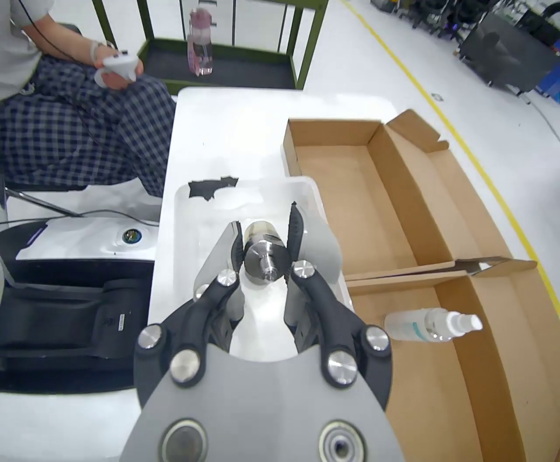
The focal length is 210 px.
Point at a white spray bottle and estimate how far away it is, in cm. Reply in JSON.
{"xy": [431, 327], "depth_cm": 22.8}
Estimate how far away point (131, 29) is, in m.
1.661
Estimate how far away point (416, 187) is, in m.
0.362
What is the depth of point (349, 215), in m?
0.394
